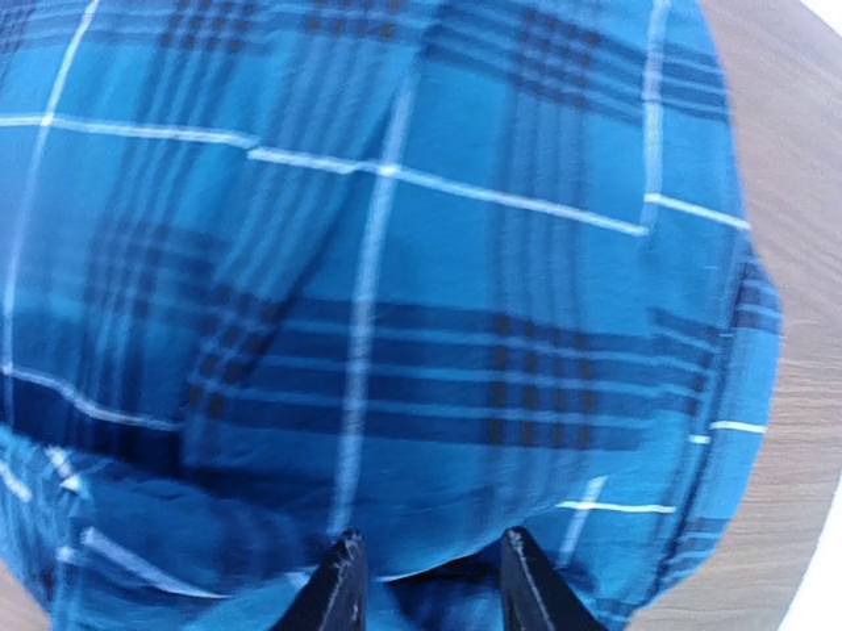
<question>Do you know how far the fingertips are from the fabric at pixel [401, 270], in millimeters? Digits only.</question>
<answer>77</answer>
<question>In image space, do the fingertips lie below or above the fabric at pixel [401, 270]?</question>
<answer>below</answer>
